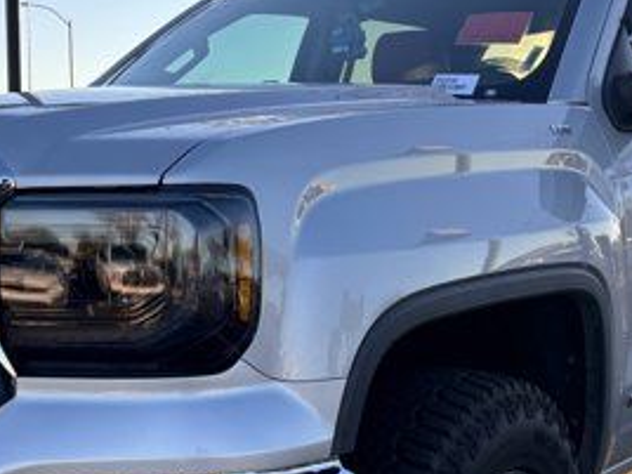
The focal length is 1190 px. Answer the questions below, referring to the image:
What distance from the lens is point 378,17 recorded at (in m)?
3.59

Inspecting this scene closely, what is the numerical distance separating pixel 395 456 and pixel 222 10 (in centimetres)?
230

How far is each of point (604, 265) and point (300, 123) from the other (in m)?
0.98

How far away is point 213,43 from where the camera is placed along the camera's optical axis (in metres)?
3.88

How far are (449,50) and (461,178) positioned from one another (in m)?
0.98

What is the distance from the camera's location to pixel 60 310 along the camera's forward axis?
1.91 metres

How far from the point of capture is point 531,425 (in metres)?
2.44

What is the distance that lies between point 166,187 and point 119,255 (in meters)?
0.13

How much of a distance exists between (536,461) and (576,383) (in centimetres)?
45

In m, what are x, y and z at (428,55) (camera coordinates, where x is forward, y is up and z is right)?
(3.30, 0.49, 0.30)

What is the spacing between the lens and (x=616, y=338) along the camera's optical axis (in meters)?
2.88

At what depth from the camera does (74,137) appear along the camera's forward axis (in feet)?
6.63

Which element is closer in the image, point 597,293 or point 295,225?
point 295,225

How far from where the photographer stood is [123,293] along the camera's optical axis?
74.9 inches

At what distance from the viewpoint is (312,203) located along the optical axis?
6.62 ft

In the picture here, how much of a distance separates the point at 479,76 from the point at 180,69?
1.09 meters

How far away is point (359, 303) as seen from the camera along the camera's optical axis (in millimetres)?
2042

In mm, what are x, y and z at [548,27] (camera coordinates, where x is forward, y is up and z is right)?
(3170, 539, 600)

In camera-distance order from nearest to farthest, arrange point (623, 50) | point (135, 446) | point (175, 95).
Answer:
point (135, 446) < point (175, 95) < point (623, 50)

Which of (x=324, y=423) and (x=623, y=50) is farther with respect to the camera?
(x=623, y=50)

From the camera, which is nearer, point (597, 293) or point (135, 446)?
point (135, 446)

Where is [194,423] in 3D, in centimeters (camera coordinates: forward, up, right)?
(184, -29, -19)

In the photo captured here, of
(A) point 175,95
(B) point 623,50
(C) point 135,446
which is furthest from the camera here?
(B) point 623,50
